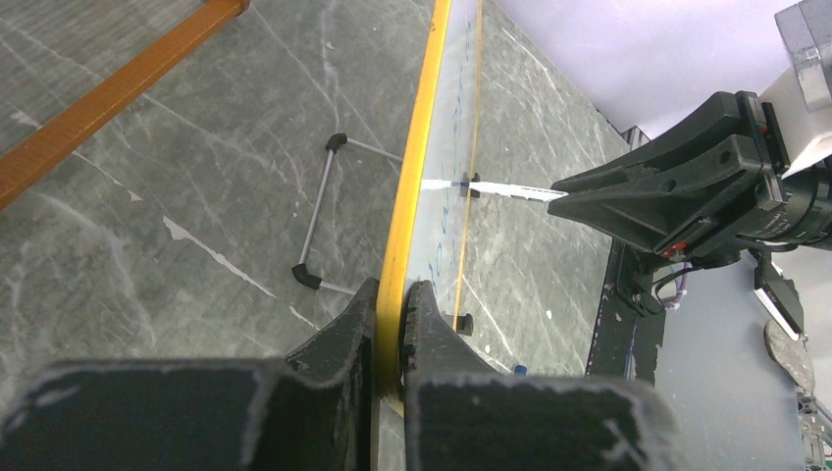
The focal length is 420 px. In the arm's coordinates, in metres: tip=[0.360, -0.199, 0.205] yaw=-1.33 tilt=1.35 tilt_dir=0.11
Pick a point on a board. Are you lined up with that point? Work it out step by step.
Board: at (420, 239)
Where the gripper would land if lowered vertically: (267, 358)
Offset right in the picture ≈ -0.005 m, ignoring height (the point only appears right of the landing spot because of the viewpoint)
Offset up in the picture ≈ 0.009 m
Picture right, in the arm's axes = (cos(yaw), sin(yaw)) = (cos(-1.33), sin(-1.33)) = (0.238, -0.971)
Picture up, in the arm's axes = (-sin(yaw), cos(yaw)) = (0.971, 0.238)
Move = offset right × picture right + offset up × picture up = -0.005 × (0.238, -0.971) + 0.009 × (0.971, 0.238) = (0.008, 0.007) m
Goal = tip + move = (0.360, -0.199) + (0.008, 0.007) = (0.368, -0.192) m
Distance to move = √(0.008² + 0.007²) = 0.011 m
Lined up (within 0.02 m)? 0.011 < 0.02, so yes
